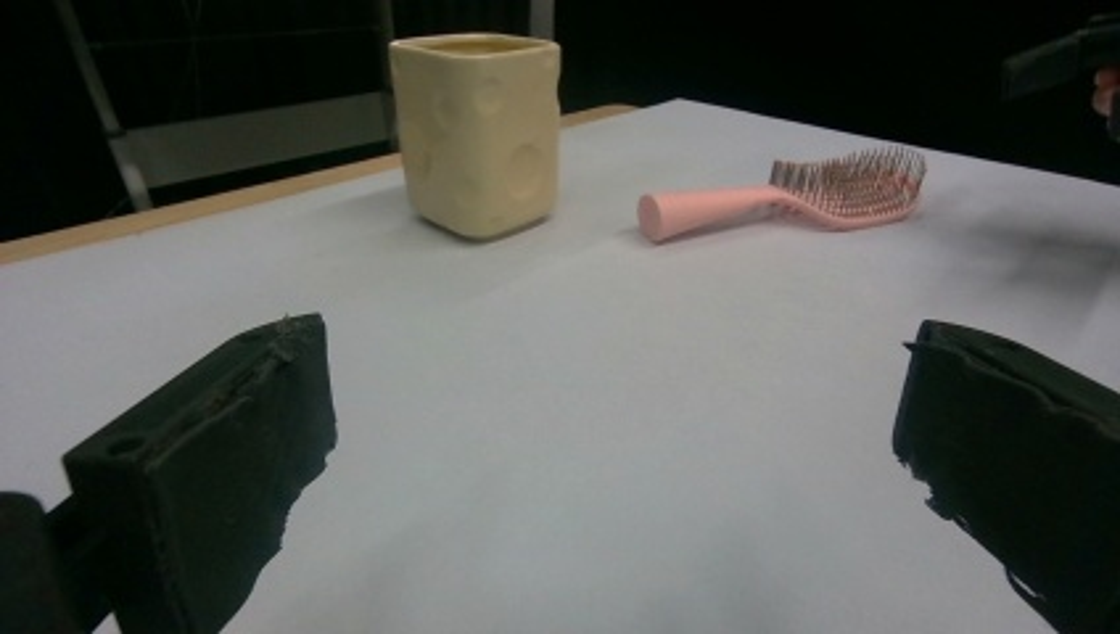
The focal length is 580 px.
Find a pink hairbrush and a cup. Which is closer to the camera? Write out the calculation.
Pink hairbrush: pixel (854, 191), depth ≈ 40.5 cm
Cup: pixel (476, 80), depth ≈ 30.5 cm
Comparison: 30.5 < 40.5
Answer: cup
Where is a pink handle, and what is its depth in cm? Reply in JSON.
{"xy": [674, 212], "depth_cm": 35.6}
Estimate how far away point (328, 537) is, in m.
0.179
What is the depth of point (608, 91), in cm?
146.5
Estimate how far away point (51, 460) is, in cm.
20.2
